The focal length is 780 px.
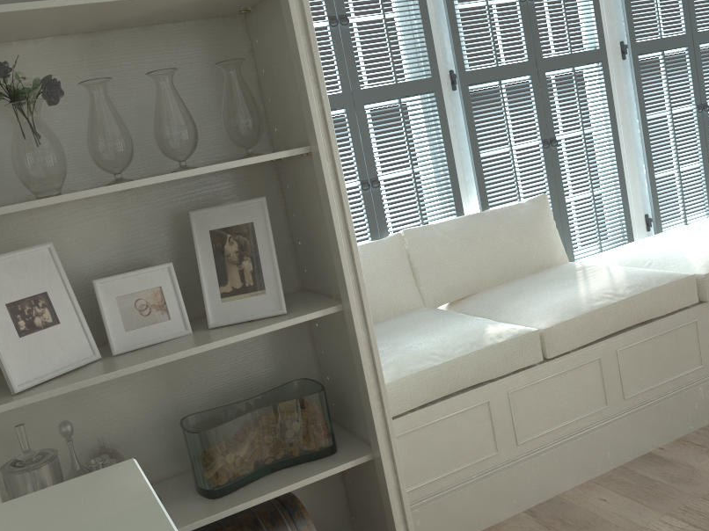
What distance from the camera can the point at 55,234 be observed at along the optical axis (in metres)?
2.00

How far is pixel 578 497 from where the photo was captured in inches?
109

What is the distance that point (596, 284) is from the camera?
305 cm

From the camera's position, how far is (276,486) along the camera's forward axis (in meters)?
1.97

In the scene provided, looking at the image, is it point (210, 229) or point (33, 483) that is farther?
point (210, 229)

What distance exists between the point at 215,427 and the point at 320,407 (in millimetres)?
284

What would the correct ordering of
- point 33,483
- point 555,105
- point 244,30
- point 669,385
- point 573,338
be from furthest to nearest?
point 555,105, point 669,385, point 573,338, point 244,30, point 33,483

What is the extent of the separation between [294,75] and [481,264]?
1.60 meters

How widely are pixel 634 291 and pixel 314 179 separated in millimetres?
1522

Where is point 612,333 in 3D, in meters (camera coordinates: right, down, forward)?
(0.97, 0.26, 2.93)

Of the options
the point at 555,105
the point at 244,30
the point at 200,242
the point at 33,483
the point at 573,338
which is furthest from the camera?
the point at 555,105

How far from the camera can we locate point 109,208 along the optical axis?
2054mm

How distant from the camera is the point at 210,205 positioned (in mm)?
2168

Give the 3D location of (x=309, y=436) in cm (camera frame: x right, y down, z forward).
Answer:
(-12, 45, 207)

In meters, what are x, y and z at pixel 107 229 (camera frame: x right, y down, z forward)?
(-0.65, -0.09, 2.06)

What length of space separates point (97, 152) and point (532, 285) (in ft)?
6.50

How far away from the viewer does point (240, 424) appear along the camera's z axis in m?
2.00

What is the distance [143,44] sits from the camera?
2.06 meters

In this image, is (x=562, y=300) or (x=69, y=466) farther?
(x=562, y=300)

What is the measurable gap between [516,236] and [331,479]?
1516mm

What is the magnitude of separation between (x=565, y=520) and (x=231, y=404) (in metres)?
1.26

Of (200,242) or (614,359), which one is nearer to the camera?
(200,242)

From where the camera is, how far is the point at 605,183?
3798 mm
